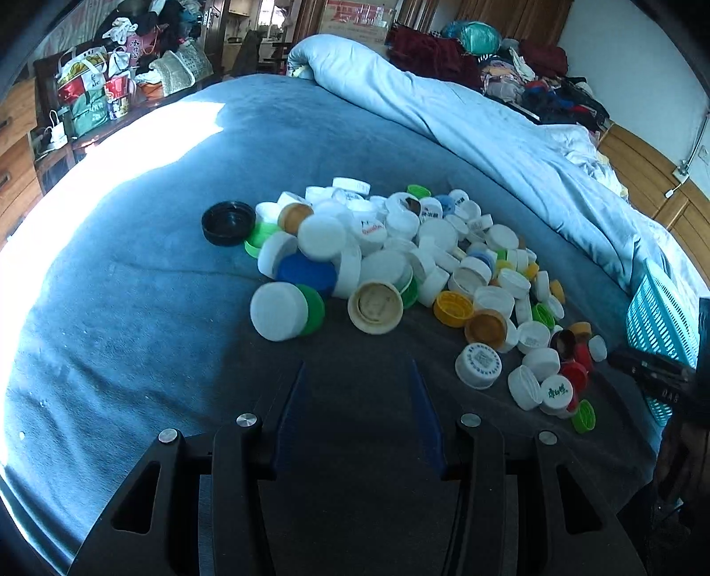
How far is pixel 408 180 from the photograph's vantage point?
355mm

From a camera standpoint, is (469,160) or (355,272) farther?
(469,160)

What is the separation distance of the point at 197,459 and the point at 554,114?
178.3 cm

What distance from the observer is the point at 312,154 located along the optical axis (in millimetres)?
334

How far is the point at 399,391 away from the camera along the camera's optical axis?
0.148 metres

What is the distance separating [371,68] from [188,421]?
937mm

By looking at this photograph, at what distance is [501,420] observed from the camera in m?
0.145

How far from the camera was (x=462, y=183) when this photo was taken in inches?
16.38

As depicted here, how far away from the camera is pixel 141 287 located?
14.7 cm

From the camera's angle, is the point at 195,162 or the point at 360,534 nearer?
the point at 360,534

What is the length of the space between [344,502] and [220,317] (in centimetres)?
12.3

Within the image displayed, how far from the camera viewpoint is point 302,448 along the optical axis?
116 millimetres

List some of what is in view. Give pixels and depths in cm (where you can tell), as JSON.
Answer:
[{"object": "pale blue duvet", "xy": [466, 115]}, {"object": "blue-grey fleece bed cover", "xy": [133, 288], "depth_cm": 14.4}, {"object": "black round lid", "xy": [229, 223], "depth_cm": 17.4}]

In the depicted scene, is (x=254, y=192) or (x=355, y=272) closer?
(x=355, y=272)

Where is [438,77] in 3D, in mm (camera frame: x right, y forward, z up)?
(457, 1076, 1231)

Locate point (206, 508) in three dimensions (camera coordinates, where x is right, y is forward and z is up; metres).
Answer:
(-0.066, 0.080, -0.092)

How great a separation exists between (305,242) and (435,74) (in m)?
1.573

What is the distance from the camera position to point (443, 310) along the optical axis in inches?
7.23
